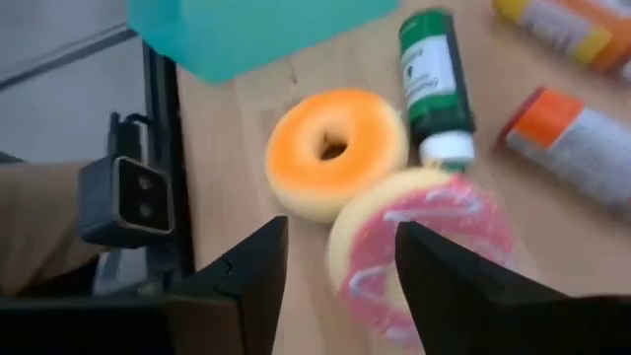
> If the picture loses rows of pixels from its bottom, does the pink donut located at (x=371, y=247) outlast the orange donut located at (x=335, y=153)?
No.
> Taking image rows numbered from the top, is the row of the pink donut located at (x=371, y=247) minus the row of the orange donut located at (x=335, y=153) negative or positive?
Positive.
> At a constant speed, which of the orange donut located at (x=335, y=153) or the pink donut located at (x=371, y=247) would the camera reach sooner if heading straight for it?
The pink donut.
